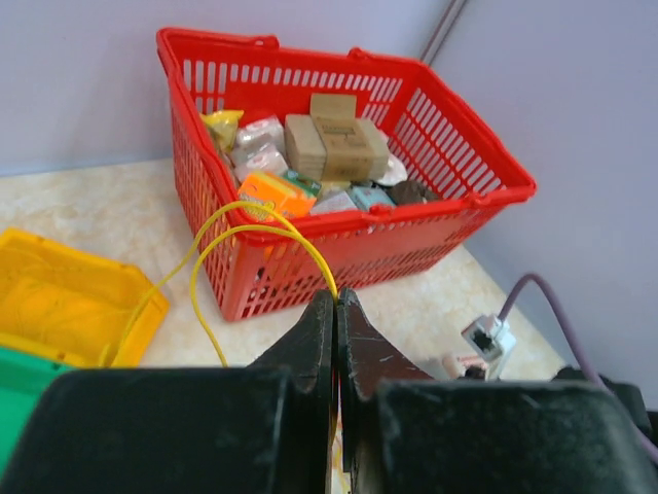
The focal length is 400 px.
The camera is separated from the spot at pixel (602,307) by 69.2cm.
From the viewpoint of this photo, the spot at pixel (596,258) is 68.4cm away.
With the spot at pixel (149,338) set to zero depth, the spot at pixel (434,257) sits at 20.5cm.
Between the spot at pixel (599,259) and the spot at pixel (75,308), the one that comes first in depth is the spot at pixel (75,308).
In the real scene, the spot at pixel (596,258) and the spot at pixel (602,307) are separated by 8.6cm, point to point.
The distance between the lens and the spot at pixel (99,241) is 53.7cm.
As the crow flies, the spot at pixel (149,338) to the spot at pixel (434,257) is 43.4cm.
